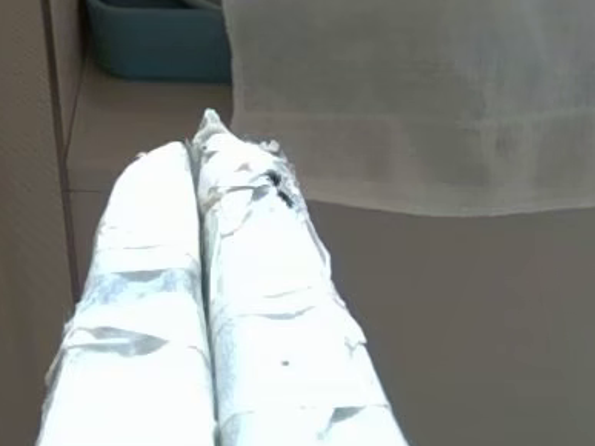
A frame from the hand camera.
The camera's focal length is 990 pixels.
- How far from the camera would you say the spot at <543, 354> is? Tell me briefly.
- I'd say 21.4 inches.
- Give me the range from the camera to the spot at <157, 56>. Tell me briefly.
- Depth: 18.2 inches.
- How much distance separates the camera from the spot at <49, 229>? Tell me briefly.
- Its depth is about 17.3 inches.
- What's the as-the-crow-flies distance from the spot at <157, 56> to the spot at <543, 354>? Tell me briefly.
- Estimated: 10.0 inches.
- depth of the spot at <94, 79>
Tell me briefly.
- It's 18.6 inches away.
